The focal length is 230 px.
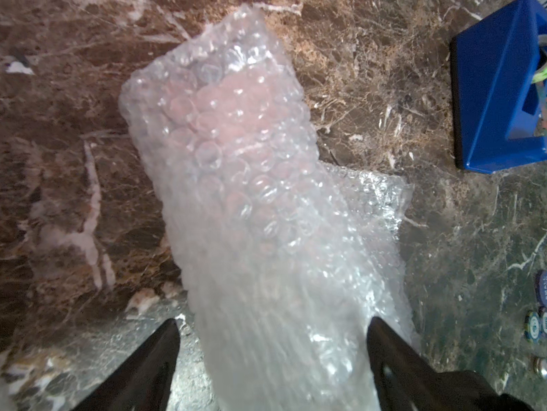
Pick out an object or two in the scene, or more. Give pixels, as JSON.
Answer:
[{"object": "roll", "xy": [233, 184]}]

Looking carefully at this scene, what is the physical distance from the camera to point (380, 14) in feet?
0.73

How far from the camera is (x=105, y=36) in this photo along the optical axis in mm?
123

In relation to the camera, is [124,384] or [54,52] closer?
[124,384]

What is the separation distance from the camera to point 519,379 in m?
0.29

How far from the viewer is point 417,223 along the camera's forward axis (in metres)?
0.23

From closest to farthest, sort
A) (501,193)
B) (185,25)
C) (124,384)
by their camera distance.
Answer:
(124,384) < (185,25) < (501,193)

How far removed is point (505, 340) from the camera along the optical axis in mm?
284

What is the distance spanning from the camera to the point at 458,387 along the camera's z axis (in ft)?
0.43

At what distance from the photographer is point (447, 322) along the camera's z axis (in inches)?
9.38

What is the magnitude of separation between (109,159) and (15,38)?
2.57 inches

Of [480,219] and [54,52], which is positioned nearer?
[54,52]

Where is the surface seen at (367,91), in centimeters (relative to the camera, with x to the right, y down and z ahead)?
(8.5, -9.7, 20.7)

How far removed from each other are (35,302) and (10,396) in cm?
3.8

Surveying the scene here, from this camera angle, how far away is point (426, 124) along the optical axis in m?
0.24

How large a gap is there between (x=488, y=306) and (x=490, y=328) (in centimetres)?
2.3

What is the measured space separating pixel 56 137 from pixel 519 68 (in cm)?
37.2

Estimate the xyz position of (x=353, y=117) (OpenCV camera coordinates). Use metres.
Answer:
(0.069, -0.071, 0.199)
